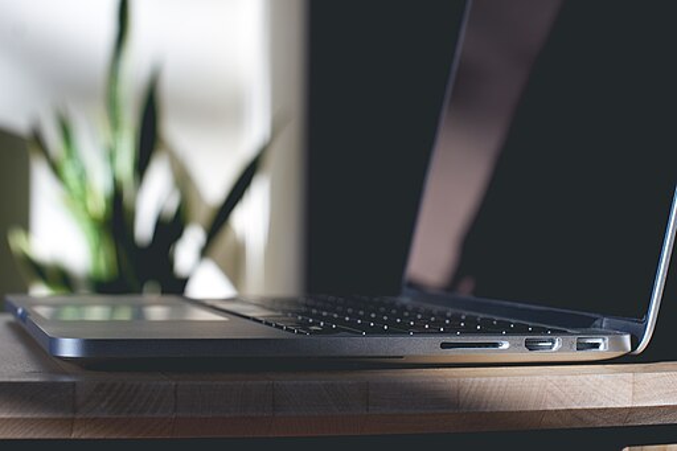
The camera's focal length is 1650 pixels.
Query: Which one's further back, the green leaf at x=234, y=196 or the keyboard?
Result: green leaf
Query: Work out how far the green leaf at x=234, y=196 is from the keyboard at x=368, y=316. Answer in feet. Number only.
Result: 3.9
